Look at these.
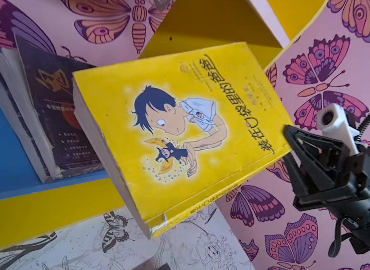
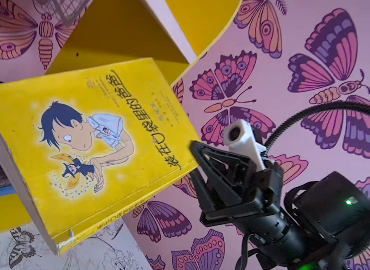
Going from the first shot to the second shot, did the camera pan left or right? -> right
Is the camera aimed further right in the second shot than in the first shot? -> yes
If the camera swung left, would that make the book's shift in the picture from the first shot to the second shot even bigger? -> no
